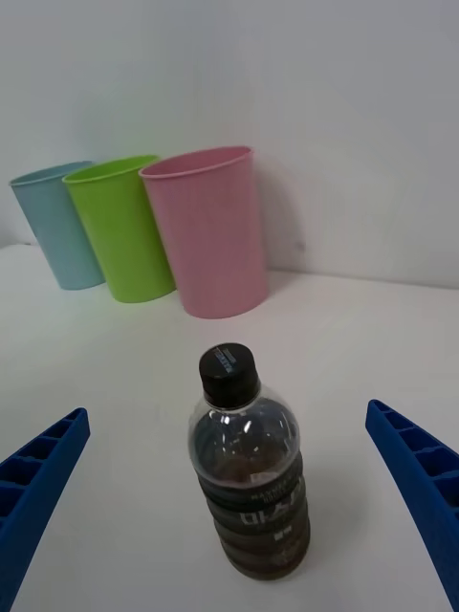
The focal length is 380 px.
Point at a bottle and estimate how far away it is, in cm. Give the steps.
Location: (247, 469)
Edge pixels: (194, 468), (301, 455)
Size in the image = √((301 − 194)² + (468 − 455)²) = 108 px
Actual size ≈ 6.4 cm
Distance from the camera = focal length × actual size / size in the image = 380 × 6.4 / 108 = 22.5 cm
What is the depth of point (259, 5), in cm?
47.3
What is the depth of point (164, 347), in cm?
54.2
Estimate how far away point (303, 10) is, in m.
0.453
